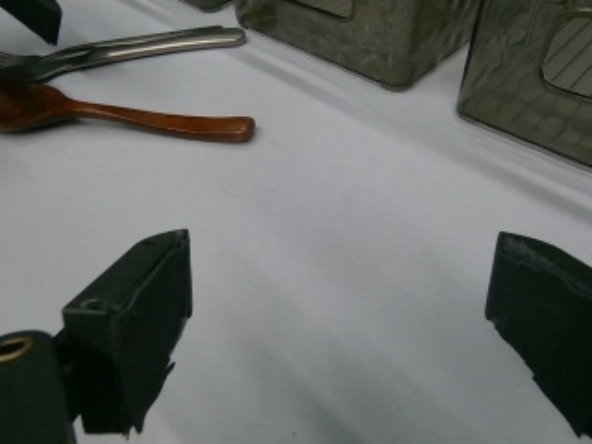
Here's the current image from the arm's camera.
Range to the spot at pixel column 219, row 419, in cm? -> That's 12.5cm.
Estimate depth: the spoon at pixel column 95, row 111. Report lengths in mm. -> About 226mm from the camera.
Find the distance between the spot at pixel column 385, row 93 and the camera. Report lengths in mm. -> It's about 223mm away.
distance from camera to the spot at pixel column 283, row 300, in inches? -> I'd say 5.9in.
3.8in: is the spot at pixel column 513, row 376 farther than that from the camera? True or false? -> true
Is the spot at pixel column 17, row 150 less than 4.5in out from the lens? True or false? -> false
